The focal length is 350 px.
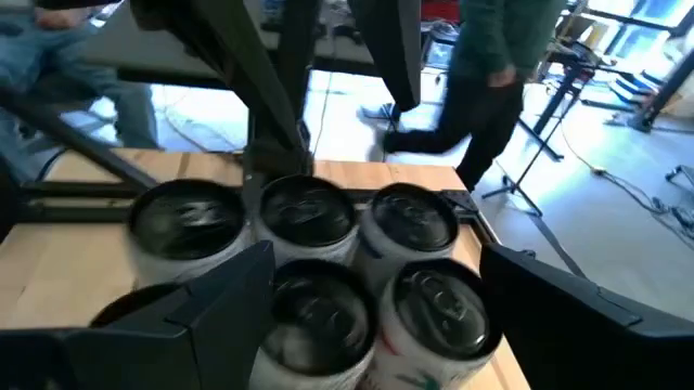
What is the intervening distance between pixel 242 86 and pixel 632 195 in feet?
11.330

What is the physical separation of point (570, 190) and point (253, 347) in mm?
3024

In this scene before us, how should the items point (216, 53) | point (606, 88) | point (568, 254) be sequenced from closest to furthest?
1. point (216, 53)
2. point (568, 254)
3. point (606, 88)

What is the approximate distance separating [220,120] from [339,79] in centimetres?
124.7

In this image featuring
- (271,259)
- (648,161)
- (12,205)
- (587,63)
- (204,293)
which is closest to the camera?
(204,293)

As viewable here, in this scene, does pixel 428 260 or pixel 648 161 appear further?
pixel 648 161

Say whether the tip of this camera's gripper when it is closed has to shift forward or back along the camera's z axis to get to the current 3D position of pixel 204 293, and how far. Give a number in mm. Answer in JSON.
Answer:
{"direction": "back", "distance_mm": 38}

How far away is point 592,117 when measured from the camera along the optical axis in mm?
3863

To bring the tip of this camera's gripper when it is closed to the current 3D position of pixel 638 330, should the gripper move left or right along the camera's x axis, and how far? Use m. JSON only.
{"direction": "right", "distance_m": 0.036}

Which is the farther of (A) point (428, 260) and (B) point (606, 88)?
(B) point (606, 88)

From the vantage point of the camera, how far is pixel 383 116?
2.800 m

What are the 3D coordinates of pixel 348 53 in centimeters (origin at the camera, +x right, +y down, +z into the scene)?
(-1.2, -33.6, 83.7)

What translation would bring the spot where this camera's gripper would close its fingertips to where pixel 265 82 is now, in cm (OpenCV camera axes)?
(-4.2, -5.8, 1.5)

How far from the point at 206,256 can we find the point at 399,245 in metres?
0.096

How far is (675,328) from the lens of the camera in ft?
0.190

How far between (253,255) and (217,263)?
76 mm

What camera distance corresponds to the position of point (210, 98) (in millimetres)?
2511

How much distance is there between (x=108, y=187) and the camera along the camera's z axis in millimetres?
529

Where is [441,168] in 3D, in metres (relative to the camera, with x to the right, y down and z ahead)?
(0.203, -0.060, 0.813)

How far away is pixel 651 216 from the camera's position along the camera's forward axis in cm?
257.9

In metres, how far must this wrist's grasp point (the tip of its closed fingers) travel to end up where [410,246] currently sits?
0.083

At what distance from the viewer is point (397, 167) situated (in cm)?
77.7

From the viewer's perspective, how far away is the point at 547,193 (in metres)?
2.513

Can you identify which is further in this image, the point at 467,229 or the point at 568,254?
the point at 568,254

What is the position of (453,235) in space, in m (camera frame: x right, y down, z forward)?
(0.057, 0.023, 0.201)

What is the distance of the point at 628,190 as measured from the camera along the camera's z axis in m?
2.806

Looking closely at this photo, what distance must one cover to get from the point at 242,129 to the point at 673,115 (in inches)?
182.23
